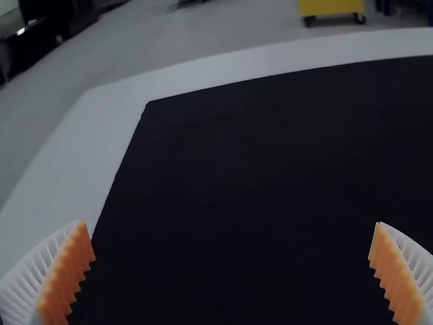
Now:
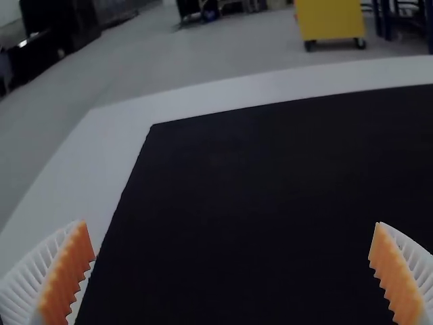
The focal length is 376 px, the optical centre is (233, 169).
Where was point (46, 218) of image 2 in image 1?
[40, 204]
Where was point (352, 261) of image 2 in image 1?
[361, 240]
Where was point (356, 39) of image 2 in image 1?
[355, 14]
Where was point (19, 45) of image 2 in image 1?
[17, 32]
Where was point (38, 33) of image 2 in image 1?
[35, 20]
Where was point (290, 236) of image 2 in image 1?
[293, 213]
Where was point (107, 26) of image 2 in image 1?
[104, 10]
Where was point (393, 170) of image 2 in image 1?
[400, 141]
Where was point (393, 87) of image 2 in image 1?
[395, 57]
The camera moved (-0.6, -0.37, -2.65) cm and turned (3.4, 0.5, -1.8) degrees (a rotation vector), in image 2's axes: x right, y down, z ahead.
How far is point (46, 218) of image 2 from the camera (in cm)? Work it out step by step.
Same point in image 1: (40, 204)
Lens distortion: too large to triangulate
Estimated depth: about 52.4 cm
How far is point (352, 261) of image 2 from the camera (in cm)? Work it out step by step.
Same point in image 1: (361, 240)
Lens distortion: too large to triangulate
Estimated depth: about 33.6 cm
